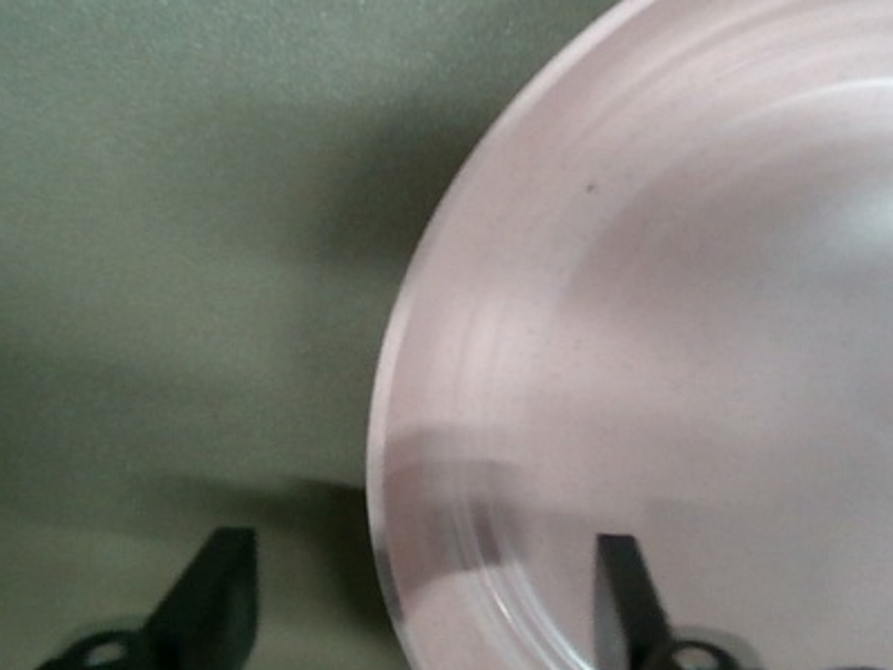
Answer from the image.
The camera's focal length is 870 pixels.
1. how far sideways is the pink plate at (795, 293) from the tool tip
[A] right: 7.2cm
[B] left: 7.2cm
A
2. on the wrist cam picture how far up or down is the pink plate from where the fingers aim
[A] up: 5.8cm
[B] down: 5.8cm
A
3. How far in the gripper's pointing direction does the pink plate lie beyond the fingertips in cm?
0.8cm.
